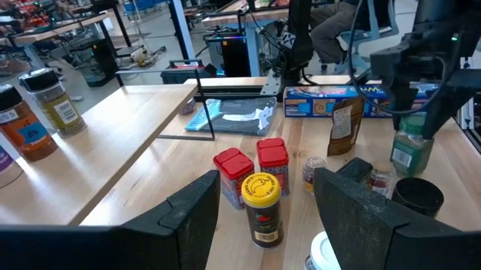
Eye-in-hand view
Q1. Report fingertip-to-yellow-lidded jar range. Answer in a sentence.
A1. It's 7.8 inches.

